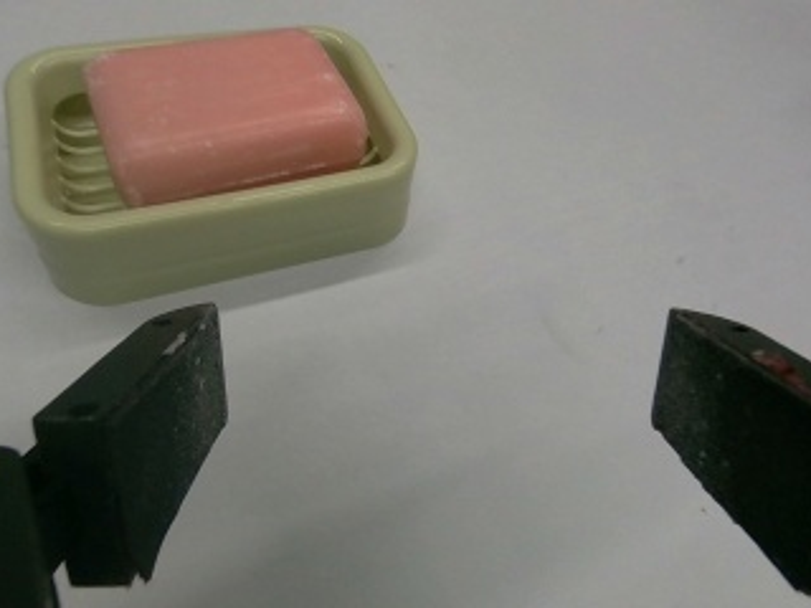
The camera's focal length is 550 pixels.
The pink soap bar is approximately 2.9 in in width.
